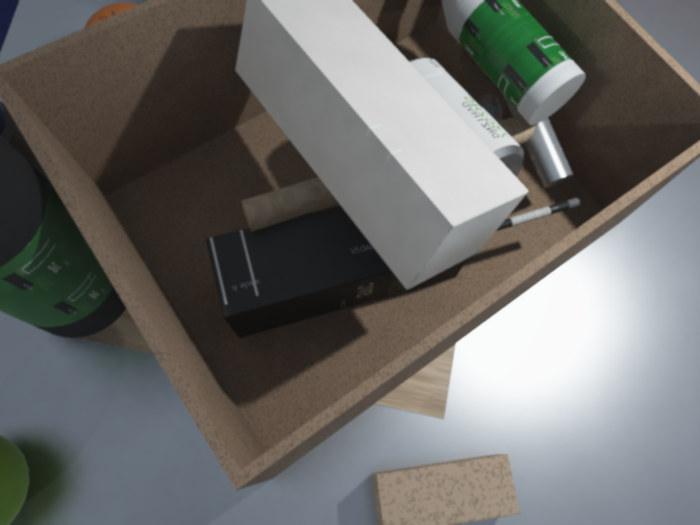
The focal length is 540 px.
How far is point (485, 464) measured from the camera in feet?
1.32

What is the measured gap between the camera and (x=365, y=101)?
327 mm

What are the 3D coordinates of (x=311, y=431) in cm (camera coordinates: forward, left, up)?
(28.7, 2.0, -8.9)

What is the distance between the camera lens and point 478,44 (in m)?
0.43

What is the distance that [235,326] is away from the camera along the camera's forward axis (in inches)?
17.10

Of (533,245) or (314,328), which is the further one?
(533,245)

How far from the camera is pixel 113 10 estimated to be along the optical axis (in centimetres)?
48.2

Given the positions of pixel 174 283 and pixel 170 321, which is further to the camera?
pixel 174 283

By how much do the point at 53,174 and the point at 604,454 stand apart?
0.46 metres

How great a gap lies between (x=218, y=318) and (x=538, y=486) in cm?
30.3

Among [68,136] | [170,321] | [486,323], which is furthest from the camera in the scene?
[486,323]

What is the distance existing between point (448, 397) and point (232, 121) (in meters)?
0.33

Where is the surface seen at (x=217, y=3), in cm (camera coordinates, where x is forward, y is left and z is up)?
(40.6, 9.6, 18.9)

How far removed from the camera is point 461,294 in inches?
19.27

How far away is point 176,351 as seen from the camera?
0.33 metres

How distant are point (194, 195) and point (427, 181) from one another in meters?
0.28

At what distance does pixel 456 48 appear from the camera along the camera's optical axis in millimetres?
584
